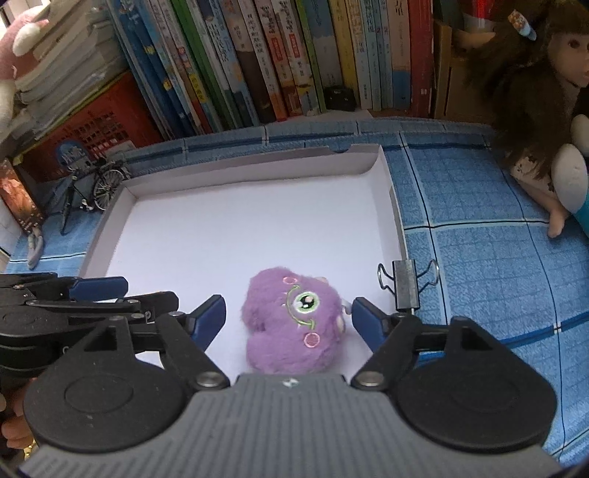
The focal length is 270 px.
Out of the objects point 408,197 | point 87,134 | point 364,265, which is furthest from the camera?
point 87,134

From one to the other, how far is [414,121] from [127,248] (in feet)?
1.195

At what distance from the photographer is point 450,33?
19.6 cm

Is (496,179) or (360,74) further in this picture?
(360,74)

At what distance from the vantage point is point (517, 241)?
0.181 m

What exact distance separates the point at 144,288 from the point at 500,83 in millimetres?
396

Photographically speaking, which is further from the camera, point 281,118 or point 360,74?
point 281,118

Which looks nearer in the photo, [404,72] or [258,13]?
[258,13]

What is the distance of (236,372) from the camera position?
175 millimetres

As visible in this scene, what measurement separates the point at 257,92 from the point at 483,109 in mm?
279

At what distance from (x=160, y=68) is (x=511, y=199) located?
409mm

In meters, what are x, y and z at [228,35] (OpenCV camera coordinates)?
(-0.072, -0.227, 0.249)

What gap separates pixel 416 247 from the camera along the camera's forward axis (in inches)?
7.91

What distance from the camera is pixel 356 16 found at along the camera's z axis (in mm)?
230

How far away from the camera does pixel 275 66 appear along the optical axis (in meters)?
0.292

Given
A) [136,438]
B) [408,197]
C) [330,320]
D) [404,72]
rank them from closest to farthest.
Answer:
[136,438] < [330,320] < [408,197] < [404,72]

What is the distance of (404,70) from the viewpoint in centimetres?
27.1

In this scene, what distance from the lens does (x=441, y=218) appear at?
21.0 centimetres

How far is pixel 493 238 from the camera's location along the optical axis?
0.618 ft

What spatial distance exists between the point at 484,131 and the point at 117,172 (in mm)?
489

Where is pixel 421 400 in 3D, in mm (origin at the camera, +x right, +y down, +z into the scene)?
(27, 35, 45)

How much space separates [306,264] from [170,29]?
11.55 inches

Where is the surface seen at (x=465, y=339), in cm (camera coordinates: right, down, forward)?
(5.7, 3.5, 7.2)
